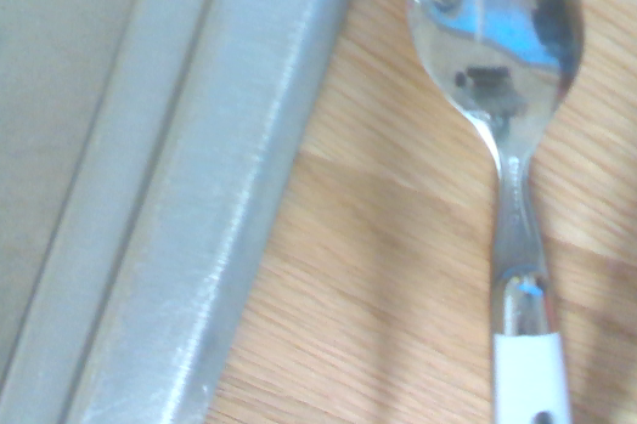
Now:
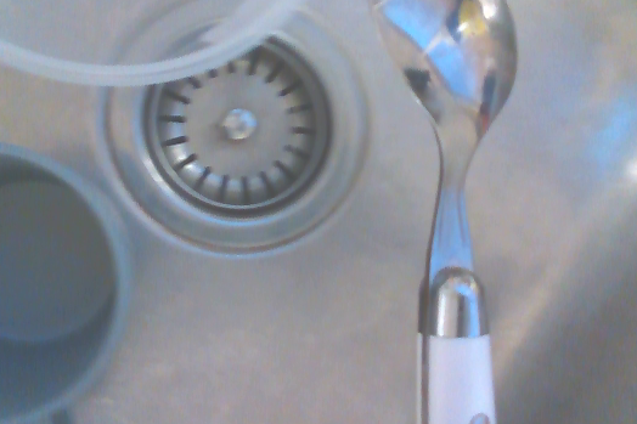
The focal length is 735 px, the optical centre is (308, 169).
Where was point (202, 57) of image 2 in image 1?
out of view
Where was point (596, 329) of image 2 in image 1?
hidden
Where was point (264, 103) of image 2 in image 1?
out of view
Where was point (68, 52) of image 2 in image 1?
out of view
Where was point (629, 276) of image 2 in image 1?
hidden
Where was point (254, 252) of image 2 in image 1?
out of view
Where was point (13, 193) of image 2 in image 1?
out of view
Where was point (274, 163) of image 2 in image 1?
out of view
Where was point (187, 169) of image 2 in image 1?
out of view
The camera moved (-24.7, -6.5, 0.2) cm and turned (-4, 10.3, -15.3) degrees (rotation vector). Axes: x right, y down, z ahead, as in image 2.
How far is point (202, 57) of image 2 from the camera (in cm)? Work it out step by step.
In image 1: out of view, so can't triangulate
Depth by eye: about 24.0 cm
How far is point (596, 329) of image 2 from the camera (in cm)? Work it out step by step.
In image 1: hidden, so can't triangulate
Depth by eye: about 31.7 cm
